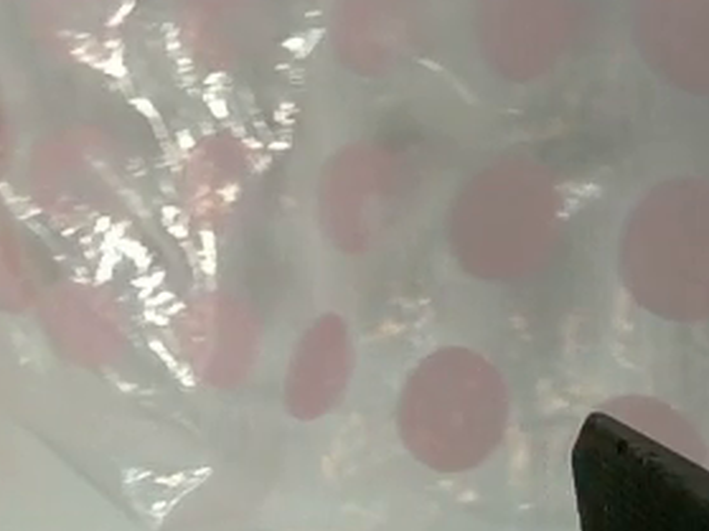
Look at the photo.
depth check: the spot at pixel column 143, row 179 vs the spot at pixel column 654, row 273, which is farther the spot at pixel column 143, row 179
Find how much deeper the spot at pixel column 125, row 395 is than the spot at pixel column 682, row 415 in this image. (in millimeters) around 82 millimeters
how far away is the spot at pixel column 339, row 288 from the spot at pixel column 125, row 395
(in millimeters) around 90 millimeters
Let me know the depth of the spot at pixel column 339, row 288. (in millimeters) around 275 millimeters
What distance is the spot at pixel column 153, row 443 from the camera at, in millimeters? around 315 millimeters
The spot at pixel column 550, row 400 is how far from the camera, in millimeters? around 250 millimeters
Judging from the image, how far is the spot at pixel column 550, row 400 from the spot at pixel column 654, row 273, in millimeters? around 40 millimeters
